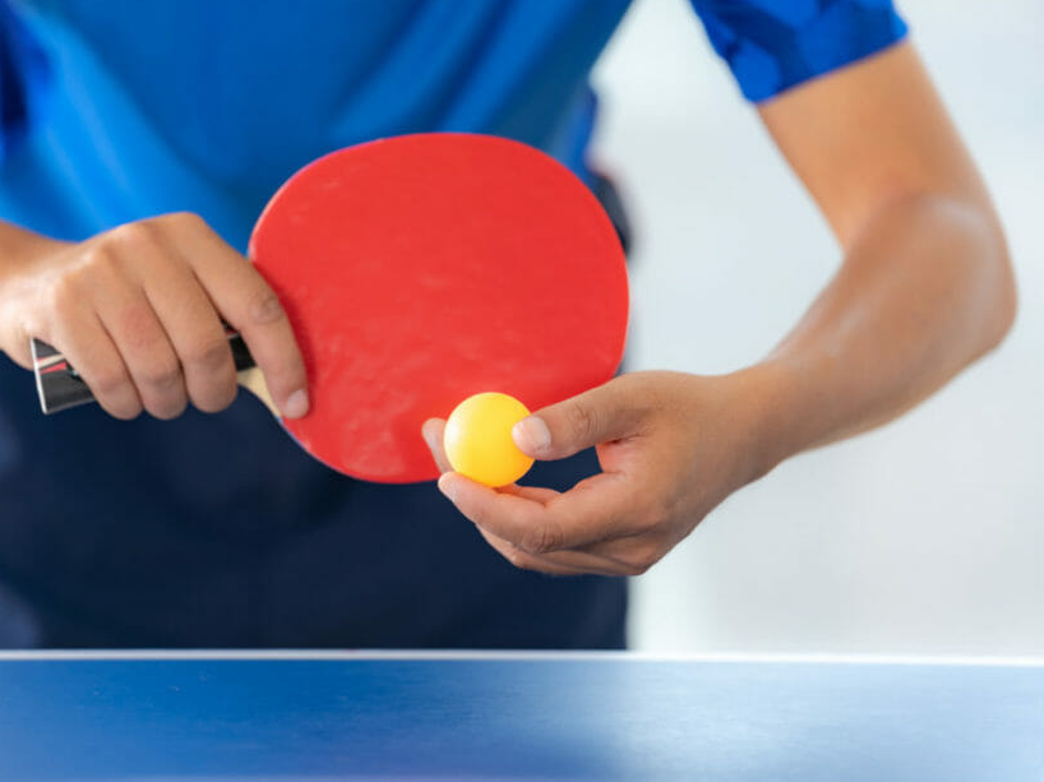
**Verify: width of the orange ping pong ball at (486, 439) > 0.02 meters? (yes/no)**
Yes

**Tell me the width of the table tennis paddle at (426, 291) in the real world. (Unit: meters)**
0.150 meters

**Sanity check: how long is the black paddle handle grip at (74, 387) really? (Unit: meters)**
0.087 meters

